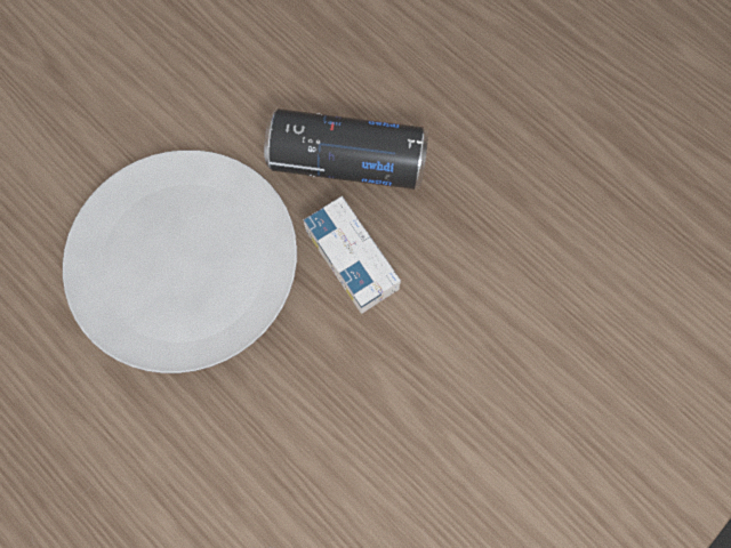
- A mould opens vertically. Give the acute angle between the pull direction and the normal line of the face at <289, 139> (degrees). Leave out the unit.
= 23
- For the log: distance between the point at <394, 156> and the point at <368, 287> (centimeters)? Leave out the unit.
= 10.9
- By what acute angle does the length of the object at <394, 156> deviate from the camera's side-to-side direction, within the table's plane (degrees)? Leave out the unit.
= 8
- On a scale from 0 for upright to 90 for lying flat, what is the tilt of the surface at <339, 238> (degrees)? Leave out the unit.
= 90
